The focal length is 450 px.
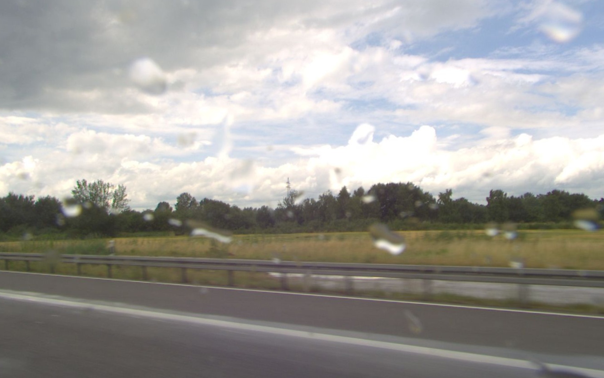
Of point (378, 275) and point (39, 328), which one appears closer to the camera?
point (39, 328)

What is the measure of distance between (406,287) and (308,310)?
12.3ft

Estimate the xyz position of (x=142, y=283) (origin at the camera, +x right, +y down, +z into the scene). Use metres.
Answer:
(-4.78, 2.72, 13.16)

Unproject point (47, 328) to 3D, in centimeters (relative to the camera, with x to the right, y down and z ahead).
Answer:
(-404, 210, 686)

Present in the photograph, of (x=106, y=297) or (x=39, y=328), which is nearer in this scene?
(x=39, y=328)

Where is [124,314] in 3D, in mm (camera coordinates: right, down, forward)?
(-3230, 2188, 7908)

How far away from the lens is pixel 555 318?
7.62 metres

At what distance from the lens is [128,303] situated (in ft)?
29.6

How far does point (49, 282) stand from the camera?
44.4ft

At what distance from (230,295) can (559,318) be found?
6803 mm

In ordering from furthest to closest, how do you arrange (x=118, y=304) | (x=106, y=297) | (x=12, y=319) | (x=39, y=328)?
(x=106, y=297), (x=118, y=304), (x=12, y=319), (x=39, y=328)

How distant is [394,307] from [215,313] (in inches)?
138

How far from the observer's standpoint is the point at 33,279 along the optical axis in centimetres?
1430

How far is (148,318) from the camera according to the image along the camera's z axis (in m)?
7.52

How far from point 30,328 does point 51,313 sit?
139 cm

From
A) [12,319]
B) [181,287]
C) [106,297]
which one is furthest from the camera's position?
[181,287]

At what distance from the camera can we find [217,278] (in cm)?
1437

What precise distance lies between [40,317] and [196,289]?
4.29 m

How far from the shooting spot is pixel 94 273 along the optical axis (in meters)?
16.4

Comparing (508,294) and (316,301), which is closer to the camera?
(316,301)

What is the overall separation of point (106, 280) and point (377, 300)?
8.91m

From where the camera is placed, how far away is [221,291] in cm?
1114

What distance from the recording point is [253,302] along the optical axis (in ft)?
30.5
